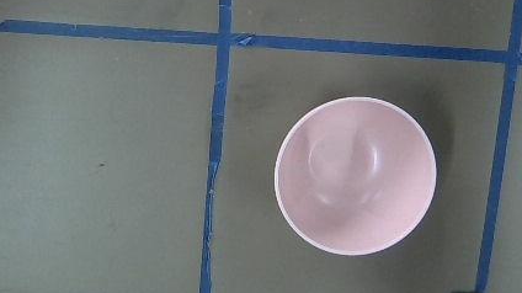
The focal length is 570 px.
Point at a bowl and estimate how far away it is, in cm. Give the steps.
Position in the image: (356, 169)
Edge pixels: (355, 97), (355, 254)
Span in pixels = 254 - 97 = 157 px
Actual span: about 11.9 cm
Depth = focal length * actual span / span in pixels = 570 * 11.9 / 157 = 43.2 cm
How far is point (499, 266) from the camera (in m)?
0.490
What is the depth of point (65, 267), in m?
0.481
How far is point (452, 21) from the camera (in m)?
0.459
